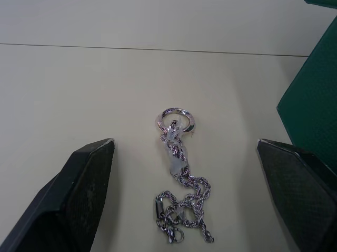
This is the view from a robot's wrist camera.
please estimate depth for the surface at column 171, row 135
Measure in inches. Roughly 4.3 inches.
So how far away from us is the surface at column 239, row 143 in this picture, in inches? Close to 4.2 inches.
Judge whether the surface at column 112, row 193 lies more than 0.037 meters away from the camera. yep
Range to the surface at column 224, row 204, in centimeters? It's roughly 8.9 centimeters from the lens.
